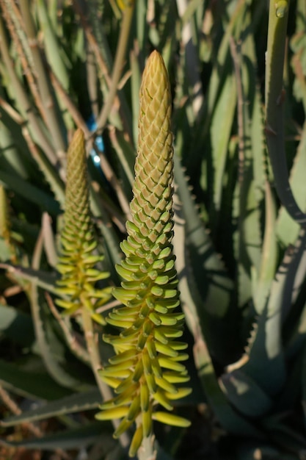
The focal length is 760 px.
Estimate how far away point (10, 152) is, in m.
0.826
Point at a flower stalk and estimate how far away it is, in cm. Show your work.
Position in the image: (149, 284)
Opposite edges: (143, 457), (155, 51)
Apparent span = √((155 − 143)² + (457 − 51)²) = 406 px
True span ≈ 26.8 cm
Depth = focal length × true span ÷ apparent span = 760 × 26.8 ÷ 406 = 50.2 cm
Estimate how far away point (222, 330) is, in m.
0.775
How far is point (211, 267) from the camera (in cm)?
76.1
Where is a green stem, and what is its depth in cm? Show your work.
Position in the image: (117, 66)
Opposite edges: (101, 128), (130, 6)
Apparent span = √((130 − 101)² + (128 − 6)²) = 125 px
True span ≈ 11.2 cm
Depth = focal length × true span ÷ apparent span = 760 × 11.2 ÷ 125 = 68.1 cm
